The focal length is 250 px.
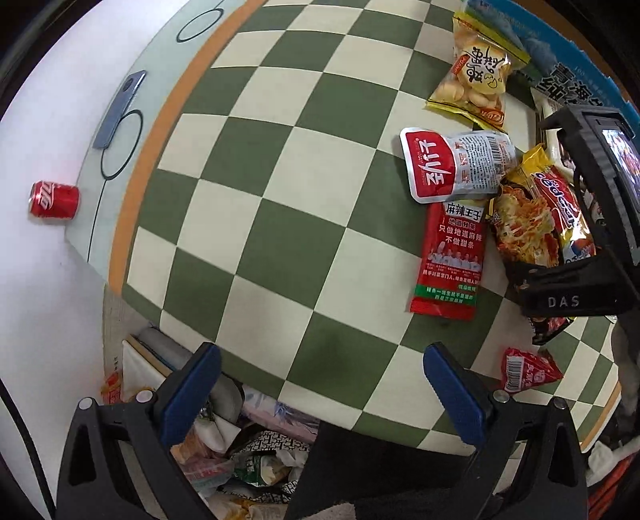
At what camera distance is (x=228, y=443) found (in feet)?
1.730

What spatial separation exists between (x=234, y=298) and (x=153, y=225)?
13.0 cm

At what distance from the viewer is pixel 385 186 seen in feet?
0.584

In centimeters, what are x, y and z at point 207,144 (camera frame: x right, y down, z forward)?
(-11.2, -12.6, 20.1)

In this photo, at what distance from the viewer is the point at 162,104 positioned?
214mm

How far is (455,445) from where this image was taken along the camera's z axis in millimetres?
178

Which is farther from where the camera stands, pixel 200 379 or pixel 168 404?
pixel 200 379

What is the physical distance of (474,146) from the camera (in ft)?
0.492

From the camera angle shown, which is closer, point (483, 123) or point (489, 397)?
point (489, 397)

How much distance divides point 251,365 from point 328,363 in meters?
0.070

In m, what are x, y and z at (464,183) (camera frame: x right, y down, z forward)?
(0.109, -0.067, 0.156)

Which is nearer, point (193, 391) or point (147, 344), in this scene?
point (193, 391)

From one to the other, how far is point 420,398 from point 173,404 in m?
0.191

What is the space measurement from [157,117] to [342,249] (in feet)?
0.946

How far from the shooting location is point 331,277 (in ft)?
0.619

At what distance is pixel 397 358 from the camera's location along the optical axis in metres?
0.184

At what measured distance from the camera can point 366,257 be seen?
184mm

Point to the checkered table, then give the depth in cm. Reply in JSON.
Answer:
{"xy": [256, 192], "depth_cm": 19.5}
